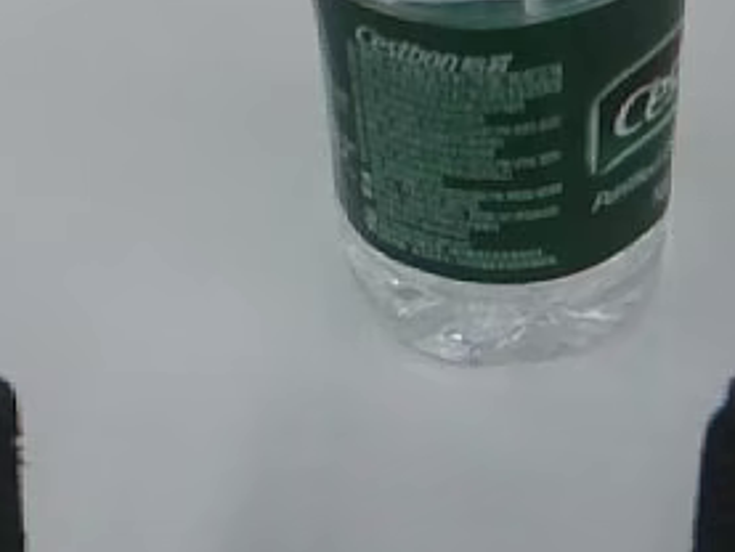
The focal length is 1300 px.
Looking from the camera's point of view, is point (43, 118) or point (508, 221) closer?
point (508, 221)

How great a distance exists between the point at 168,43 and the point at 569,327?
0.424ft

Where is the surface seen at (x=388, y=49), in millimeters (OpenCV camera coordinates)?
(3, -32, 184)

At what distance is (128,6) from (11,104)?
0.040 metres

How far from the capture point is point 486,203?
0.201 meters

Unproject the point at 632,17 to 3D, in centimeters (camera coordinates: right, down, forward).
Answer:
(3.8, -3.7, 18.2)

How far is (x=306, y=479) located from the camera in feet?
0.739

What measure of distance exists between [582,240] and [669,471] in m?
0.042

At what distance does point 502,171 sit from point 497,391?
0.052 meters

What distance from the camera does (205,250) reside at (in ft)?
0.855

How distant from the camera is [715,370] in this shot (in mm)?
231

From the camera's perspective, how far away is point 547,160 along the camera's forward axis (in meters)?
0.194

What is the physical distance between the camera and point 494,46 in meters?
0.178

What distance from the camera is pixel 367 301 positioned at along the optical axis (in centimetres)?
24.6

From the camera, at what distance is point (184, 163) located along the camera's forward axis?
27.7cm

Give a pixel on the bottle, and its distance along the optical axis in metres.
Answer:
[502,14], 0.174 metres

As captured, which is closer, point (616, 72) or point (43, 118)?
point (616, 72)
